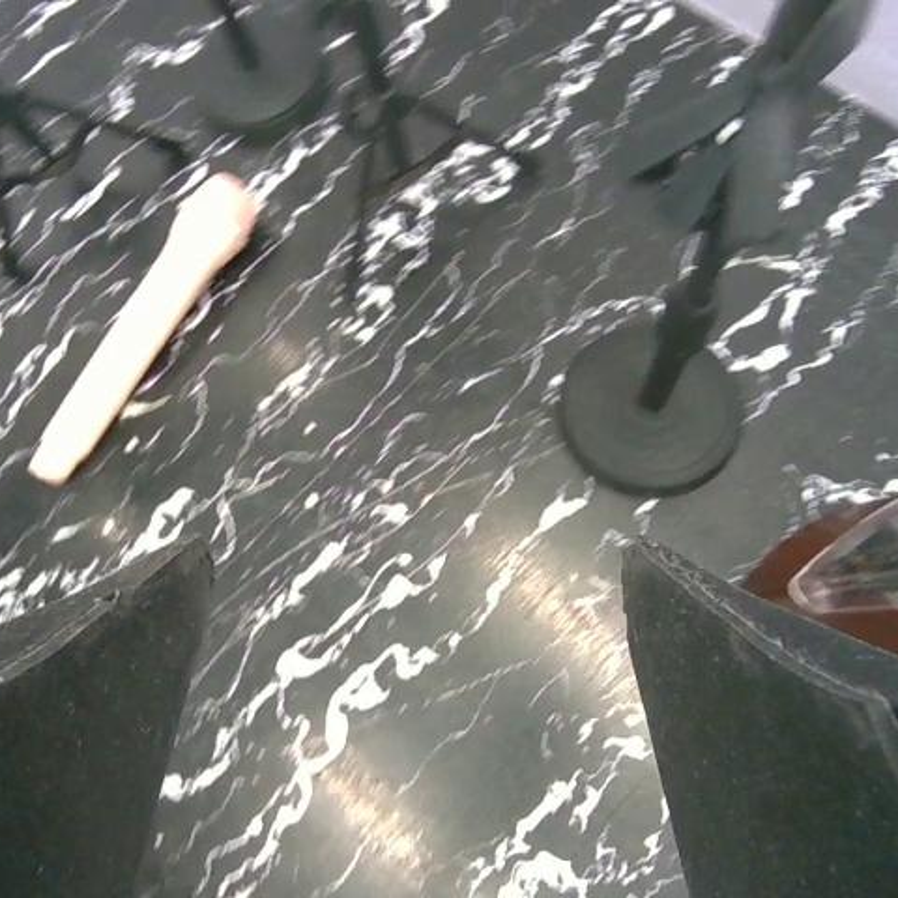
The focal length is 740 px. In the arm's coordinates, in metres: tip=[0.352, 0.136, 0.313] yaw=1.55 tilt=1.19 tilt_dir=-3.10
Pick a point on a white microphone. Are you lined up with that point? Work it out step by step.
White microphone: at (214, 223)
Going straight down, the gripper lands at: (493, 648)
Error right in the image ≈ -0.177 m
Error up in the image ≈ 0.273 m
Image right, in the arm's axes = (cos(yaw), sin(yaw)) = (cos(1.55), sin(1.55)) = (0.021, 1.000)
Image up, in the arm's axes = (-sin(yaw), cos(yaw)) = (-1.000, 0.021)
Move = error right × image right + error up × image up = -0.177 × (0.021, 1.000) + 0.273 × (-1.000, 0.021) = (-0.277, -0.171) m
Goal = tip + move = (0.352, 0.136) + (-0.277, -0.171) = (0.075, -0.035) m
Length of the move = √((-0.277)² + (-0.171)²) = 0.326 m
Lined up (within 0.02 m)? 0.326 ≥ 0.02, so no
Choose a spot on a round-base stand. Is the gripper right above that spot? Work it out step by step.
Round-base stand: at (646, 453)
Going straight down, the gripper lands at: (493, 648)
Error right in the image ≈ 0.093 m
Error up in the image ≈ 0.109 m
Image right, in the arm's axes = (cos(yaw), sin(yaw)) = (cos(1.55), sin(1.55)) = (0.021, 1.000)
Image up, in the arm's axes = (-sin(yaw), cos(yaw)) = (-1.000, 0.021)
Move = error right × image right + error up × image up = 0.093 × (0.021, 1.000) + 0.109 × (-1.000, 0.021) = (-0.107, 0.095) m
Goal = tip + move = (0.352, 0.136) + (-0.107, 0.095) = (0.245, 0.231) m
Length of the move = √((-0.107)² + 0.095²) = 0.143 m
Lined up (within 0.02 m)? 0.143 ≥ 0.02, so no
